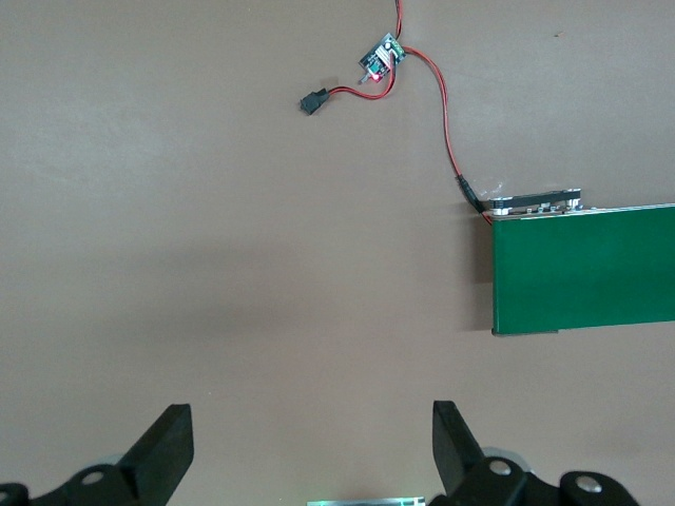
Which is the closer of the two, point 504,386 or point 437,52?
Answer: Weighing point 504,386 against point 437,52 for camera distance, the nearer is point 437,52.
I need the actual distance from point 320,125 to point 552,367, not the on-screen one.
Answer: A straight line from point 320,125 to point 552,367 would be 49.0 centimetres long.
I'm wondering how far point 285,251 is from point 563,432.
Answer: Straight-line distance, point 563,432 to point 285,251: 51.6 centimetres.
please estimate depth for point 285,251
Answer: By my estimate, point 285,251 is 58.2 centimetres from the camera.
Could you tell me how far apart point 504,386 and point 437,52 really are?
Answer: Point 437,52 lies at a distance from point 504,386 of about 48.7 centimetres.
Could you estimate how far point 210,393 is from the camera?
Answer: Relative to the camera, point 210,393 sits at a depth of 63.5 centimetres.
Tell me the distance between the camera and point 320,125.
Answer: By my estimate, point 320,125 is 54.4 centimetres from the camera.
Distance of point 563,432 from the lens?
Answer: Looking through the camera, point 563,432 is about 63.5 centimetres away.
